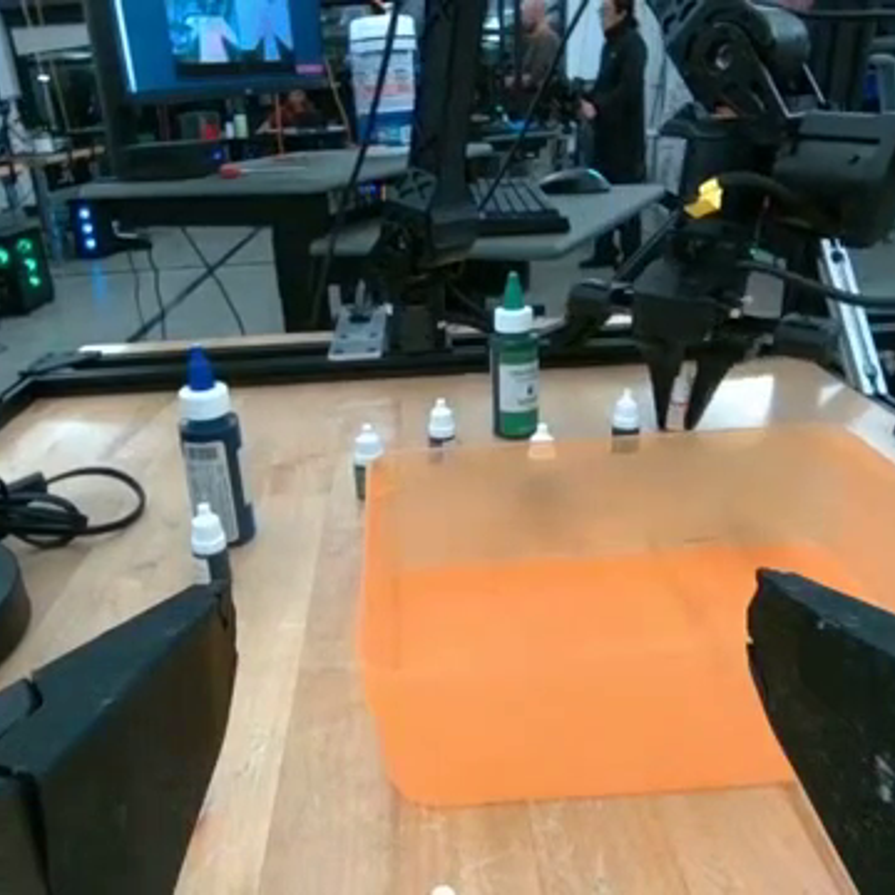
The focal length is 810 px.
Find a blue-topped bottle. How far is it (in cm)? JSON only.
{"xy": [210, 421], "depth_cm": 44.7}
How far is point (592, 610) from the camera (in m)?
0.394
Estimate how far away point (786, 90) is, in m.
0.477
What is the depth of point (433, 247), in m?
0.699
